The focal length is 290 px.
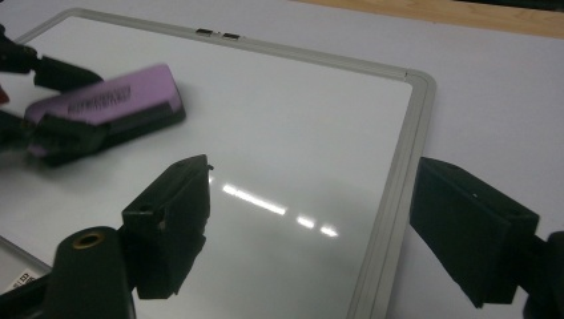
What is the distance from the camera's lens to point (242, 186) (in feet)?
0.638

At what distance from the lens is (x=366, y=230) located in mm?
170

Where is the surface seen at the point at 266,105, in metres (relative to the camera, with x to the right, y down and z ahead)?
(-0.012, -0.044, 0.237)

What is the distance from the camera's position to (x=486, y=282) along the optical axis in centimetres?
6.6

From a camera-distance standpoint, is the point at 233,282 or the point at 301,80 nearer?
the point at 233,282

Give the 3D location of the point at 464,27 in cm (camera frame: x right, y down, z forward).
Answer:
(19.1, -13.8, 29.9)

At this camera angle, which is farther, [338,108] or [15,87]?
[15,87]

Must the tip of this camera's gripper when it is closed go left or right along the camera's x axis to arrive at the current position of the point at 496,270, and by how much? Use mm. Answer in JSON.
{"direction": "right", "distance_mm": 39}

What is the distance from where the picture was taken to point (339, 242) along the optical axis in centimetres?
16.7

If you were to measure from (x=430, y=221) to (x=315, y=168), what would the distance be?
0.381ft

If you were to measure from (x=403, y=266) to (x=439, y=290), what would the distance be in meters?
0.021

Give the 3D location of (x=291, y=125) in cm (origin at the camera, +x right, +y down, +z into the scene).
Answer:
(0.8, -2.6, 22.3)

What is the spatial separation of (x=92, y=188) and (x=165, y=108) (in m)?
0.077

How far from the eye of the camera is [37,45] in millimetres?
329

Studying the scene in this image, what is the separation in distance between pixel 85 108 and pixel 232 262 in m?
0.159

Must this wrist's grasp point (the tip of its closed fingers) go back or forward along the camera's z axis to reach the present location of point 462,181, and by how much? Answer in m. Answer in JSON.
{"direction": "back", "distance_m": 0.036}

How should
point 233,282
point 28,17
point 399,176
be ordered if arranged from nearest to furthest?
point 233,282
point 399,176
point 28,17

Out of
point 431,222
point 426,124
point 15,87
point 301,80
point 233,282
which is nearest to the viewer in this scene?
point 431,222

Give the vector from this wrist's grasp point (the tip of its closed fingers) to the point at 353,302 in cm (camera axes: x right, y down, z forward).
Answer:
(2.8, 6.6, 3.4)

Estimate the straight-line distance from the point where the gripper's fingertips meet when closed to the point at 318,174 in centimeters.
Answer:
8.4

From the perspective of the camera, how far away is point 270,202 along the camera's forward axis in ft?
0.611

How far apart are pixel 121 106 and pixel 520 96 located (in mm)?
312

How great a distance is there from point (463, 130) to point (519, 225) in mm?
182

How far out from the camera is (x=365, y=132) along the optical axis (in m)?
0.213

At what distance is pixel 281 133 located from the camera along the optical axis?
21.9cm

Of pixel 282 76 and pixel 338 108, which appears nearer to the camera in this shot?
pixel 338 108

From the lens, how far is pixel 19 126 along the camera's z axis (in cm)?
16.7
